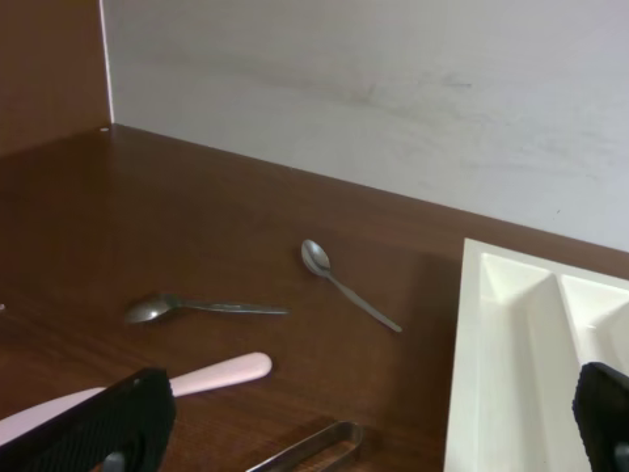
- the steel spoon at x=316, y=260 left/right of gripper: left
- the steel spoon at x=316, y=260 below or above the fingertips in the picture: above
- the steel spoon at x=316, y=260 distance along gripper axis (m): 0.312
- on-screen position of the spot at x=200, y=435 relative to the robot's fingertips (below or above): below
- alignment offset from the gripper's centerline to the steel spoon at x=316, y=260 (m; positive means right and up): [-0.063, -0.142]
